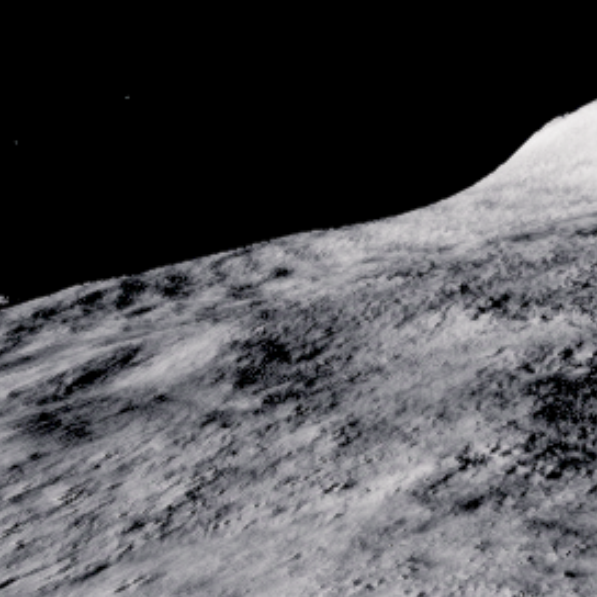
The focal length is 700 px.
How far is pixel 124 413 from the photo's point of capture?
44852 millimetres

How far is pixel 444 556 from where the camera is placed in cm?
1024

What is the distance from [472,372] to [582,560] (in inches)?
1046

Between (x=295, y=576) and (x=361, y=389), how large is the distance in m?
25.1

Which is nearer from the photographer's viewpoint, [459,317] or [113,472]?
[113,472]

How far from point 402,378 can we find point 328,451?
1335 centimetres

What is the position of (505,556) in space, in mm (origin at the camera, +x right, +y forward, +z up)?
(2799, 9460, -3487)

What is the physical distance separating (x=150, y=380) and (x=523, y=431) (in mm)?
40243

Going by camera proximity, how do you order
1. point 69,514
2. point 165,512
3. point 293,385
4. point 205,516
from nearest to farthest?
point 205,516 < point 165,512 < point 69,514 < point 293,385

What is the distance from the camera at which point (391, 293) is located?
72533mm

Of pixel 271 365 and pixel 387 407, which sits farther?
pixel 271 365

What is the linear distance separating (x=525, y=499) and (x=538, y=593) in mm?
5849

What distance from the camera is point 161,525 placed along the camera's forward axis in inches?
759

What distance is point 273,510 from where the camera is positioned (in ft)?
58.9

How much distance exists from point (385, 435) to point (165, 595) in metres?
13.8

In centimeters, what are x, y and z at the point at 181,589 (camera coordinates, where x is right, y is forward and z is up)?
(-202, 1240, -508)

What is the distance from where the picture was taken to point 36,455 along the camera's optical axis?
37.0 m

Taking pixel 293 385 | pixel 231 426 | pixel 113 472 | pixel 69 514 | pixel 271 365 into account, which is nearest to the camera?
pixel 69 514

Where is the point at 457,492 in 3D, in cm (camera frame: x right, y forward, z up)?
(343, 1509, -420)

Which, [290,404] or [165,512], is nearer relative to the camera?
[165,512]

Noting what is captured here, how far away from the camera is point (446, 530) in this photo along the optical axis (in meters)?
12.1

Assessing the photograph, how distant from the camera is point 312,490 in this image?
19232 millimetres

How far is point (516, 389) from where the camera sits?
2862 centimetres
